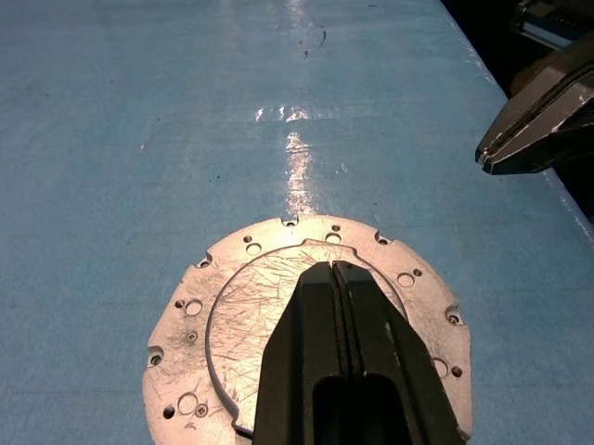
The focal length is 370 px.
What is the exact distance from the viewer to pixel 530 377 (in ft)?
0.47

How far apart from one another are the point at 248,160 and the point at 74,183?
10.1cm

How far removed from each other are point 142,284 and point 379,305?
0.443 feet

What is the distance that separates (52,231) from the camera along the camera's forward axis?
19.3 centimetres

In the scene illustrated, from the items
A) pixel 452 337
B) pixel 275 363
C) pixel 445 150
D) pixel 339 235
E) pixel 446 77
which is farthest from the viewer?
pixel 446 77

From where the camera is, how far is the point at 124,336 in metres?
0.16

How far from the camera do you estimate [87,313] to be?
16.6cm

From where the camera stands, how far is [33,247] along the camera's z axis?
187 mm

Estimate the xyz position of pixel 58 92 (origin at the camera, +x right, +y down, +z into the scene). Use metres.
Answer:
(-0.171, -0.095, 0.258)

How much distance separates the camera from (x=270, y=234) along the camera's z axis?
0.13 m

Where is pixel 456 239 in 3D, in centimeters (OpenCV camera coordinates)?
(7.9, 0.7, 18.3)

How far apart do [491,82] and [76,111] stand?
28.9 cm

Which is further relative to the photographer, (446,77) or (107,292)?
(446,77)

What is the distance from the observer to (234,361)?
0.10m

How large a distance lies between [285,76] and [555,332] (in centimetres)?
22.4

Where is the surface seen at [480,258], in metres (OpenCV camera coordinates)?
(0.088, 0.016, 0.176)

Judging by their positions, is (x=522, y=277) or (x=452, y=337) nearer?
(x=452, y=337)

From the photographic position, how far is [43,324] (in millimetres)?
162

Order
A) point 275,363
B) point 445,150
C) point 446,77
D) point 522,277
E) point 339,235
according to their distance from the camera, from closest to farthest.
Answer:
1. point 275,363
2. point 339,235
3. point 522,277
4. point 445,150
5. point 446,77

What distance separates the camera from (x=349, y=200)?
0.652 ft

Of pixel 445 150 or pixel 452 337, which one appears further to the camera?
pixel 445 150

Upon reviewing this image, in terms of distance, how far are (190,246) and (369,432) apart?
143mm

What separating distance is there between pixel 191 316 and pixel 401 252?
6.9 cm
